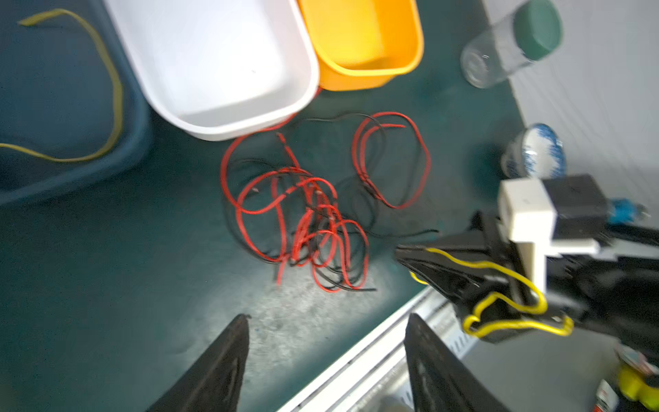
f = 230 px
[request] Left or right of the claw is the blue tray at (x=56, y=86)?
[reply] left
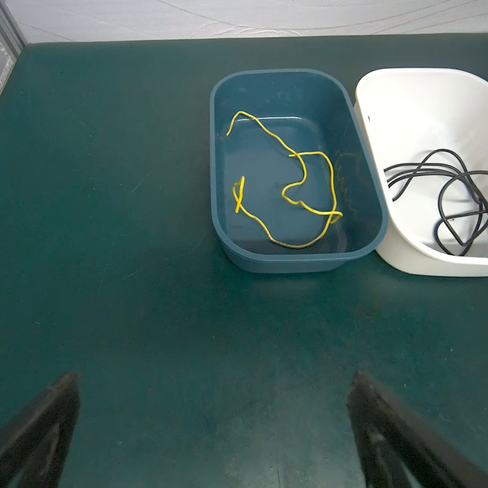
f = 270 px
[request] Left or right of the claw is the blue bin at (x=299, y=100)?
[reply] right
